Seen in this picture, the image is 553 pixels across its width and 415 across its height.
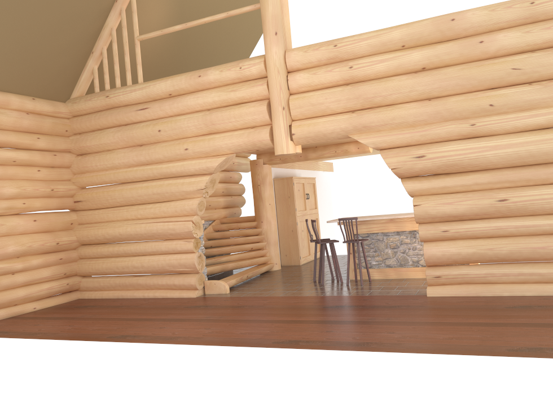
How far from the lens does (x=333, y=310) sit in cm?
768

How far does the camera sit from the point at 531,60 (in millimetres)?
7405

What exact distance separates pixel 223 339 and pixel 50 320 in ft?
13.4

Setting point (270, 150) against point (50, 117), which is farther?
point (270, 150)

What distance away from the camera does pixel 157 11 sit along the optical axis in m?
11.8

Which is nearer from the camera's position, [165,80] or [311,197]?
[165,80]

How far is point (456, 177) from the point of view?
802 cm

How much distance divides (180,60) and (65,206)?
508 cm

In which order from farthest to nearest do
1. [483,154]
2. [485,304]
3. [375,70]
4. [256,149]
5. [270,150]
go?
[270,150], [256,149], [375,70], [483,154], [485,304]

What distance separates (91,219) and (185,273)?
105 inches

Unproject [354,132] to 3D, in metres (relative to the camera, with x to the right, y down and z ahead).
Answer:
(1.34, -1.29, 8.61)

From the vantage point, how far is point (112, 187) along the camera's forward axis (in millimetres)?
10916

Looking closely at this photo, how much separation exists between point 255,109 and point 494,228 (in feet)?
15.1

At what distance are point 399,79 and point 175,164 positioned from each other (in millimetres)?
4648

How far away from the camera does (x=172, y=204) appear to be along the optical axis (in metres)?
10.3

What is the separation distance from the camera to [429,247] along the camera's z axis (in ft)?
26.6

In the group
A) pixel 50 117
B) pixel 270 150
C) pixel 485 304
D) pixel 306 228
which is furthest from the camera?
pixel 306 228

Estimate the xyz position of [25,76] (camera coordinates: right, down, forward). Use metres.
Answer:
(-5.04, -2.63, 10.07)

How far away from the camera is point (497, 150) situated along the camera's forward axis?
24.9ft

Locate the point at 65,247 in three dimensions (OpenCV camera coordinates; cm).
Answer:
(-459, 86, 1093)

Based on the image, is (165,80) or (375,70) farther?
(165,80)

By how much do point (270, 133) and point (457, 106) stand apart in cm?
328

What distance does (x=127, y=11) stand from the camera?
36.4 feet
